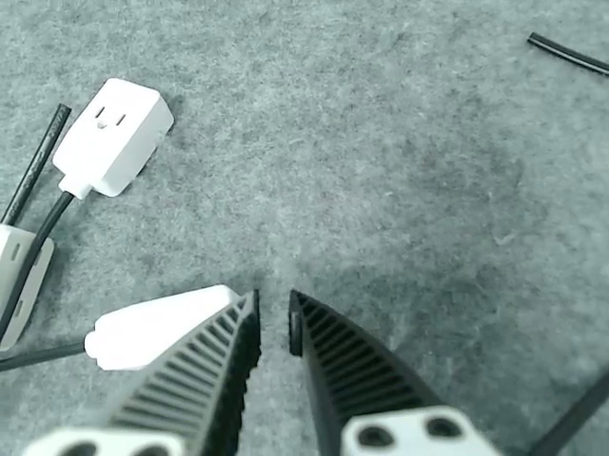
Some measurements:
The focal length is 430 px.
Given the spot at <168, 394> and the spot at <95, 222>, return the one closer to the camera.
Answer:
The spot at <168, 394>
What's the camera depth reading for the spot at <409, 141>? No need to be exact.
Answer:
192 mm
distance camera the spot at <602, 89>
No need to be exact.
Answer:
191 mm
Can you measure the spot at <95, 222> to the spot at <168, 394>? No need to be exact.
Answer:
133 mm
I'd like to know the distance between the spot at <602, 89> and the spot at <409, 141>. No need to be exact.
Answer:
89 mm
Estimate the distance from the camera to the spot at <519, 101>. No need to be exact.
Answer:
193 mm
